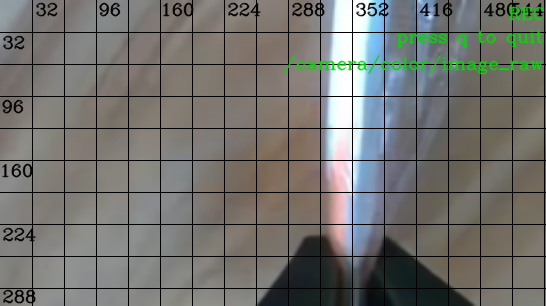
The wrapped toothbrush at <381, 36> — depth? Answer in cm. 9.6 cm
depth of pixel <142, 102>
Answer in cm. 10.4 cm
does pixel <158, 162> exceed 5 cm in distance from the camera yes
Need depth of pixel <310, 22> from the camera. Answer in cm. 10.0 cm
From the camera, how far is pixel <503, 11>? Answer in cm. 10.0 cm
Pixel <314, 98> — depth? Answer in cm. 10.4 cm
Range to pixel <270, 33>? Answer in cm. 10.0 cm
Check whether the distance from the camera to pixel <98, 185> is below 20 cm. yes
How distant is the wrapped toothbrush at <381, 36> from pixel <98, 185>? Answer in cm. 5.7 cm
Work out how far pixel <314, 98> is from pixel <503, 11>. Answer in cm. 3.5 cm
